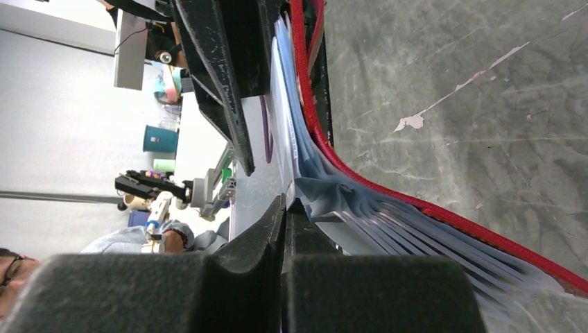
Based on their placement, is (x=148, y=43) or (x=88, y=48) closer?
(x=148, y=43)

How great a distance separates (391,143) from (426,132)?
0.040 metres

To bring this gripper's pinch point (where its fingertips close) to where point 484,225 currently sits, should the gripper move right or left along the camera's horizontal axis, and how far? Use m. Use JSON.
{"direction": "right", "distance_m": 0.119}

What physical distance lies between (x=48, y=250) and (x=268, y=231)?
293.2 centimetres

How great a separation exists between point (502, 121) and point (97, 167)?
2977 millimetres

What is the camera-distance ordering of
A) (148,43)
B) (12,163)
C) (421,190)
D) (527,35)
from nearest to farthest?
(527,35) < (421,190) < (148,43) < (12,163)

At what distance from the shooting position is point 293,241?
3.42 inches

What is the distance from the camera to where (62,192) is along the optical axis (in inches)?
93.76

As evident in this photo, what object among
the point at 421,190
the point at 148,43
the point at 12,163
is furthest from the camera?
the point at 12,163

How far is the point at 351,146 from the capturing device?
0.333 metres

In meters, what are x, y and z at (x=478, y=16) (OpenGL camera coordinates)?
(0.124, 0.103, -0.205)

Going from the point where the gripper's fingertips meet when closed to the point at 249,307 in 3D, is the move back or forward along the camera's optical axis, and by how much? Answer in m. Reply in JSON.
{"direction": "back", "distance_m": 0.097}

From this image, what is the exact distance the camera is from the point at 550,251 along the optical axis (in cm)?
15.0

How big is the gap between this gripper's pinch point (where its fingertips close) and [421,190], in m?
0.131

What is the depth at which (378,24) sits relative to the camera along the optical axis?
1.022 ft

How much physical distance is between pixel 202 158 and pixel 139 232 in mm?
1480

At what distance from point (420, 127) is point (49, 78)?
10.691 feet

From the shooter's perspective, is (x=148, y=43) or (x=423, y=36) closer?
(x=423, y=36)

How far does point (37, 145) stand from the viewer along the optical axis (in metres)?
2.385

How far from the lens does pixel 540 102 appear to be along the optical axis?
16.3 centimetres

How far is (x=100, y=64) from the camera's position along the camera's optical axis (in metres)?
2.729

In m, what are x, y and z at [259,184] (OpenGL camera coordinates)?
(-0.082, -0.041, -0.622)

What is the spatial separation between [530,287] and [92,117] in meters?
3.149

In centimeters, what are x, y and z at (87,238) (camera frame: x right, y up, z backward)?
(-168.9, -58.2, -236.8)

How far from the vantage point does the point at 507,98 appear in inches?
7.07

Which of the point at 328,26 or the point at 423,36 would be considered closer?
the point at 423,36

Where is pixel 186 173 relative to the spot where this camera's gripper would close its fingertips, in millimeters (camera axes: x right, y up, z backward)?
(-949, -55, -2398)
